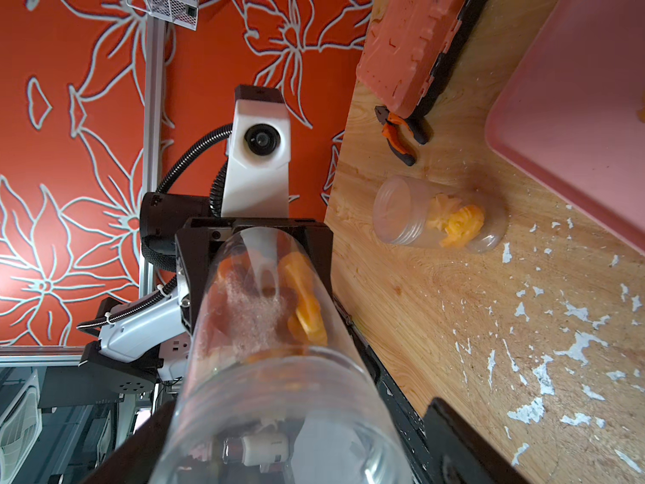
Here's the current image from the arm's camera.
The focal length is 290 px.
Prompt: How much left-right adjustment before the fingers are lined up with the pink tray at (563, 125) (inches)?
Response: Estimate: 9.0 in right.

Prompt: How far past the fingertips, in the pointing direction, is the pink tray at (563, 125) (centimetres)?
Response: About 21.6 cm.

